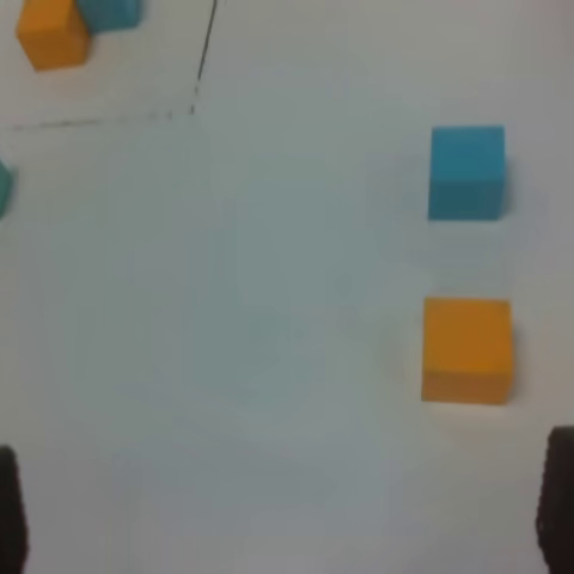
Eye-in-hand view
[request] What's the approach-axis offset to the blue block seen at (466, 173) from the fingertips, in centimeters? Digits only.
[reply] 29.0
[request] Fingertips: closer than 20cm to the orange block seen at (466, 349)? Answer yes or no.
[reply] No.
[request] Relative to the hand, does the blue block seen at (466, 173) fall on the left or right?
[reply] right
